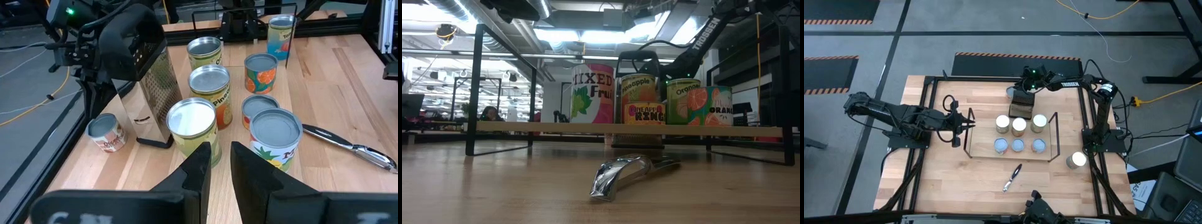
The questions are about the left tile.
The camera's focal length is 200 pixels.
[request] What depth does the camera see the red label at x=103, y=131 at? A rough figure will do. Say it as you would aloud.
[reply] forty-one centimetres
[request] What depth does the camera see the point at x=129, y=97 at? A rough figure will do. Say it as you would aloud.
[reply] thirty-three centimetres
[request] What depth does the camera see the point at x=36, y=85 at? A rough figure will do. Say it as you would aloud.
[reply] two hundred thirty-four centimetres
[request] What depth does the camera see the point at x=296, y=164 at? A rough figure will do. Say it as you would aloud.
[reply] thirty-two centimetres
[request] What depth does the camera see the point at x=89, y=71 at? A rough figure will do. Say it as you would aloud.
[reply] thirty-nine centimetres
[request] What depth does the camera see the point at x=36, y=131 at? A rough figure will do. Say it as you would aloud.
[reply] one hundred eighty centimetres
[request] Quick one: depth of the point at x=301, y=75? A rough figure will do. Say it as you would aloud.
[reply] fifty centimetres
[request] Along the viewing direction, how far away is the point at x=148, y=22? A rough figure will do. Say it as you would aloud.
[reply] thirty-two centimetres
